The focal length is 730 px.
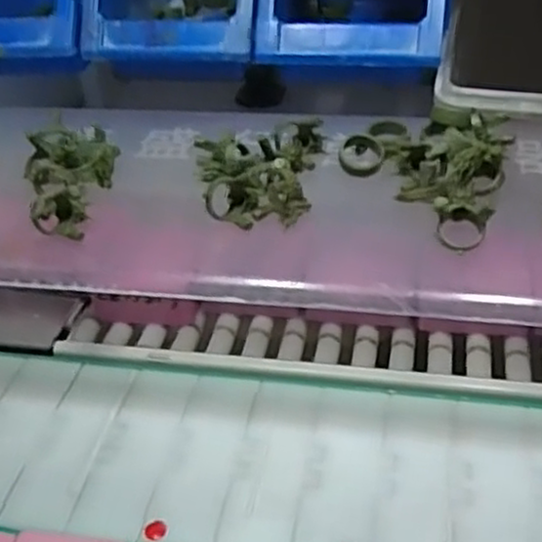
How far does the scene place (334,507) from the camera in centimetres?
36.4

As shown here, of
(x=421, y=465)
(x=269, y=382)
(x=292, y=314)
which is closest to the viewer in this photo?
(x=421, y=465)

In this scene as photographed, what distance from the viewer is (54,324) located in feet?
1.64

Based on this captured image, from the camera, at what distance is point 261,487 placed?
377 millimetres

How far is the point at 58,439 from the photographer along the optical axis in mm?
410

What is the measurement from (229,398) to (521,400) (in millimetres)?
167

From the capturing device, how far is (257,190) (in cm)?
40.0

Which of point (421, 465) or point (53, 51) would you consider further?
point (53, 51)

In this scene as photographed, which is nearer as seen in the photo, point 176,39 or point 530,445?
point 530,445

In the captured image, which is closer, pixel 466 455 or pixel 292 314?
pixel 466 455

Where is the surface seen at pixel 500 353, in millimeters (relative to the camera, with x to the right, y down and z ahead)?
(143, 51, 449)

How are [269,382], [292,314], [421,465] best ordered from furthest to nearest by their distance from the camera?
[292,314] > [269,382] > [421,465]

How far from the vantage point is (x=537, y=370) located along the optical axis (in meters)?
0.43

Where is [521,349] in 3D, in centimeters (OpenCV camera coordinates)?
(15.5, 4.8, 44.7)

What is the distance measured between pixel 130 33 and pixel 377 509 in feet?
1.16

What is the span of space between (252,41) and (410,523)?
0.32 m

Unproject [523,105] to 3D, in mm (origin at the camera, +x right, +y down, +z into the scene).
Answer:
(154, -101, 443)

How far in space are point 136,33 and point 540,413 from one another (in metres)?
0.36

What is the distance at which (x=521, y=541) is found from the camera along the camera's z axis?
0.34m

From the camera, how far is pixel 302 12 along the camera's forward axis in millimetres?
567

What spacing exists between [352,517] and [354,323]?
0.481 ft

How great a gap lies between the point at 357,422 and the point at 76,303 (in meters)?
0.22

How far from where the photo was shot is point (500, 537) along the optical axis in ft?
1.13
